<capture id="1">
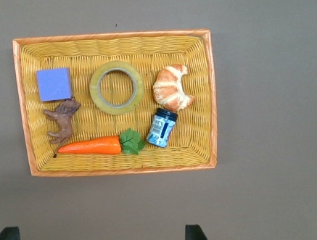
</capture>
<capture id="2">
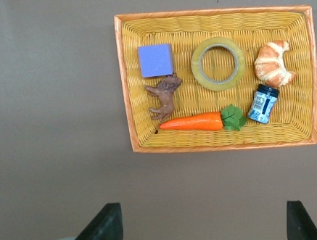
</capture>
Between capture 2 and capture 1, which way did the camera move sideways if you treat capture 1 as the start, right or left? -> Left.
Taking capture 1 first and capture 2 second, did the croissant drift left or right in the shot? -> Right.
